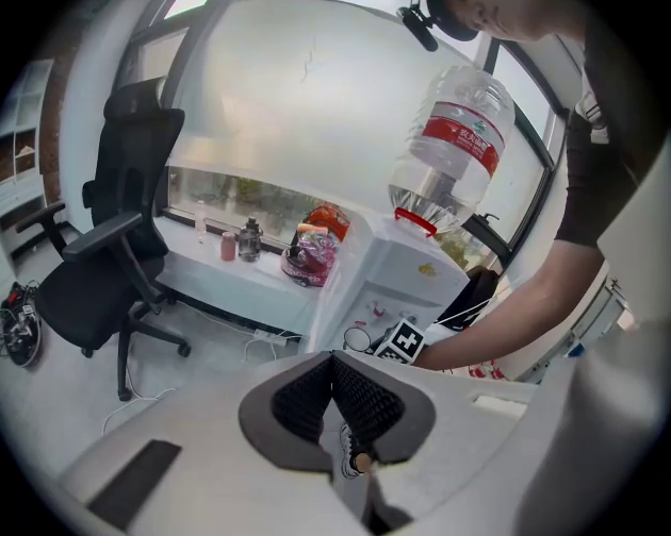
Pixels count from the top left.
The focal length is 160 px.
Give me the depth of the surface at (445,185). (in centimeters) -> 28.4
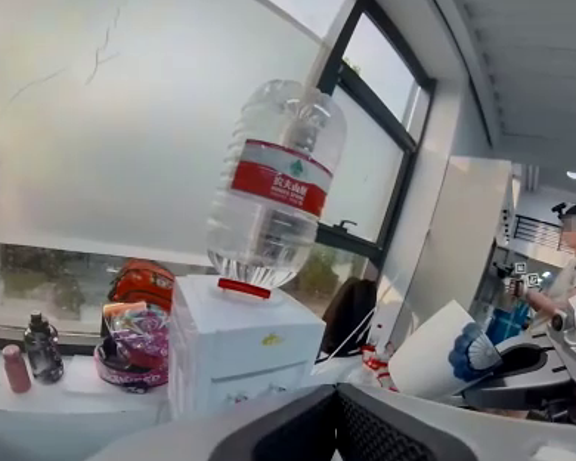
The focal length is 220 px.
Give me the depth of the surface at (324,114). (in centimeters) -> 45.9
